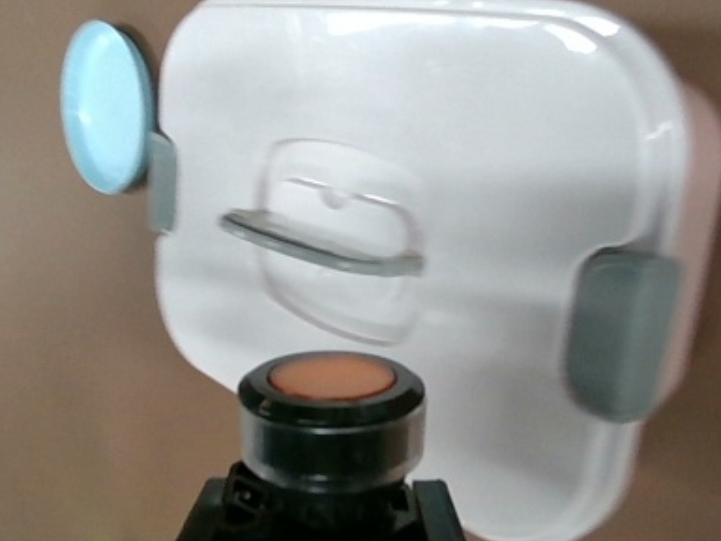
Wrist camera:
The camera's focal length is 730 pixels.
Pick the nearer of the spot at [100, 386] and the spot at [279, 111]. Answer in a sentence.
I'd say the spot at [279, 111].
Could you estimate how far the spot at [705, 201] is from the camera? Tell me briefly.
13.5 in or so.
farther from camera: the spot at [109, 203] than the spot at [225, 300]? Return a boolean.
true
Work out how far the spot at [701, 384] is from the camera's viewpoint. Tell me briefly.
15.8 in from the camera.
